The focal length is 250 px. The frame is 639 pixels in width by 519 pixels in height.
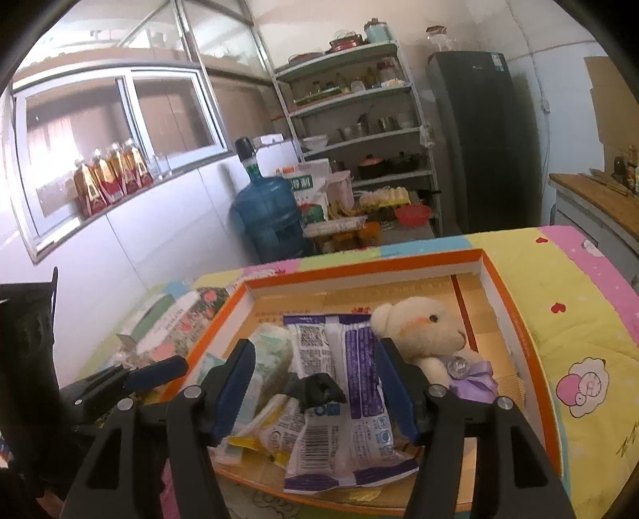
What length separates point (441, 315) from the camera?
121mm

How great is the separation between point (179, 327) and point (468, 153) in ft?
5.87

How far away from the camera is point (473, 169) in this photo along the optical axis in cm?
129.9

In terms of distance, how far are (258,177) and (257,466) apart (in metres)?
1.01

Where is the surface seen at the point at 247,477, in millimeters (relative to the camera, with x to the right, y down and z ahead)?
(-50, 142, 128)

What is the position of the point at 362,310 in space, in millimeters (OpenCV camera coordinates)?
(46, 32, 247)

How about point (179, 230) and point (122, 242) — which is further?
point (179, 230)

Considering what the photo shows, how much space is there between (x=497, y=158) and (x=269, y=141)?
1.56 m

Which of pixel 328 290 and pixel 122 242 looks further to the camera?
pixel 122 242

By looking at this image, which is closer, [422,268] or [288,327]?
[288,327]

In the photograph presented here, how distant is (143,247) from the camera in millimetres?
590

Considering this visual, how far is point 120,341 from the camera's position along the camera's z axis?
1.233ft

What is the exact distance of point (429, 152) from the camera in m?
1.47

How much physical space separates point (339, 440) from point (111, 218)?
73.3cm

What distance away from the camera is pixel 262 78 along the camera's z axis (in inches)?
56.25

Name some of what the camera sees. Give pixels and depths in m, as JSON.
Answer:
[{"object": "teddy", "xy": [427, 327], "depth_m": 0.120}]

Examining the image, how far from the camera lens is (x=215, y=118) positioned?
1002 millimetres

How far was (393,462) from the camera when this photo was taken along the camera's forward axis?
0.10 metres
